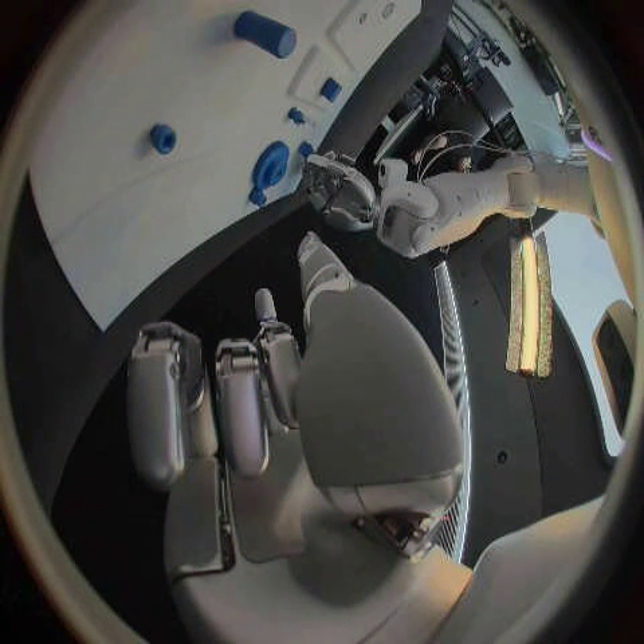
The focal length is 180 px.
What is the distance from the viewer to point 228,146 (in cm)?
12.8

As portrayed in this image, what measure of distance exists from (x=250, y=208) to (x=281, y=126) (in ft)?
0.387

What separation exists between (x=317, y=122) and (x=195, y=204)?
214mm

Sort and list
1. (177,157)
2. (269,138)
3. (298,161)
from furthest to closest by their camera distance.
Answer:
(298,161) → (269,138) → (177,157)

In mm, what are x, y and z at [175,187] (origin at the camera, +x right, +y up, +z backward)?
(-117, 89, -105)

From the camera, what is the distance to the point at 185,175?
0.107m

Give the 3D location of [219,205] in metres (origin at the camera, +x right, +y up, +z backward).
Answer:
(-0.119, 0.113, -0.183)

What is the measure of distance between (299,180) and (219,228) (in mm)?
228

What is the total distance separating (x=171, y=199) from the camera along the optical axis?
109 mm

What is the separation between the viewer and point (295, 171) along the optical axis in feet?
0.988

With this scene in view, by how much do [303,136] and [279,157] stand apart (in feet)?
0.225

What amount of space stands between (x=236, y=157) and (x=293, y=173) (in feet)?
0.593

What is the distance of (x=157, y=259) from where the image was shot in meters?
0.139

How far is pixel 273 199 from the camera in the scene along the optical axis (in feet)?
1.033

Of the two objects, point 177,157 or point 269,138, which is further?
point 269,138

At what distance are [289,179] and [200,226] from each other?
204 mm

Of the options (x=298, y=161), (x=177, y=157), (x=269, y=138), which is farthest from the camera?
(x=298, y=161)

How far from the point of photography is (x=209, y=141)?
0.340ft

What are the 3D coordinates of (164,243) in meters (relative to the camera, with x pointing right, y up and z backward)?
(-0.153, 0.063, -0.135)

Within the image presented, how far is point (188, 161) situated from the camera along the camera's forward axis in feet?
0.326

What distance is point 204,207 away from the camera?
16.0 centimetres

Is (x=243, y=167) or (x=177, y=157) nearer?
(x=177, y=157)

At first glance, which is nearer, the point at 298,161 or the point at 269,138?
the point at 269,138
